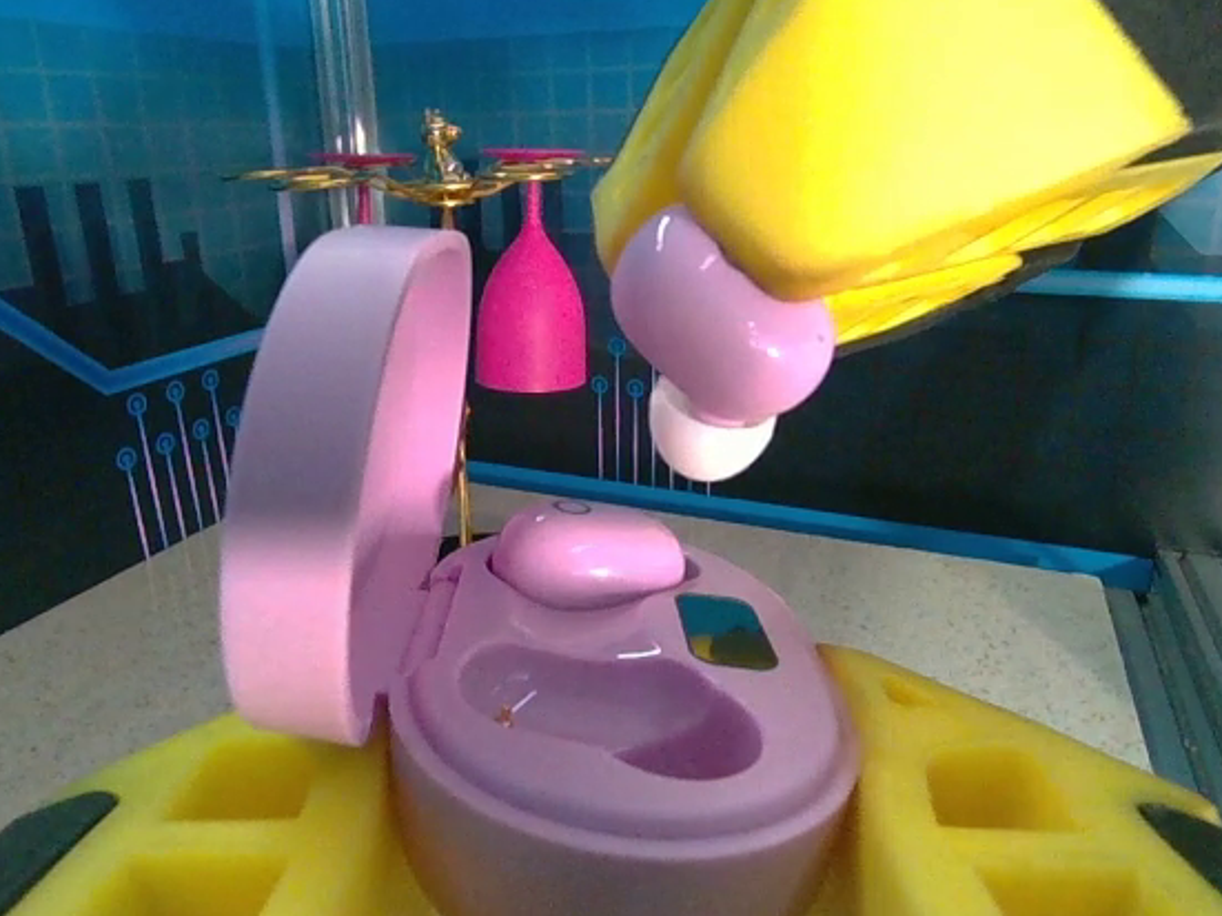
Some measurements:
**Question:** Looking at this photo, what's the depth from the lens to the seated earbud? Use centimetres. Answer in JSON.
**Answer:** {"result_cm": 8.5}

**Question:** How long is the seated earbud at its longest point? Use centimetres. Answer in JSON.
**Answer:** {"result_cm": 2.0}

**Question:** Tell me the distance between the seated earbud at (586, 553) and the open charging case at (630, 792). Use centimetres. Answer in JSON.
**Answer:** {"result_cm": 3.1}

